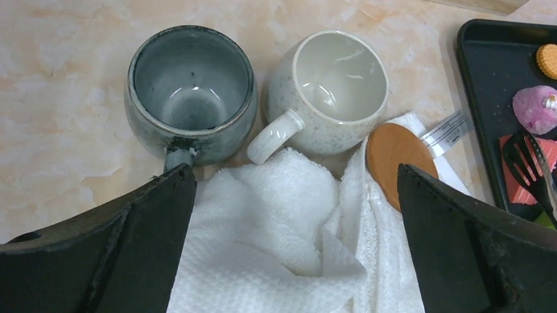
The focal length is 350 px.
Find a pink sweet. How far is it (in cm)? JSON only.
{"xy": [540, 106], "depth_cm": 37.9}
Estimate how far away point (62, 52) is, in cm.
29.5
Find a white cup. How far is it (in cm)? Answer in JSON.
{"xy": [327, 91], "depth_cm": 33.2}
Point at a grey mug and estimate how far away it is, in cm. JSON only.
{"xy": [191, 91], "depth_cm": 30.5}
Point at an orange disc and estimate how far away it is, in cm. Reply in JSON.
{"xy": [552, 59], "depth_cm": 43.3}
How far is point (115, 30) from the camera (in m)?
0.313
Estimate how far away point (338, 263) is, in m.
0.214
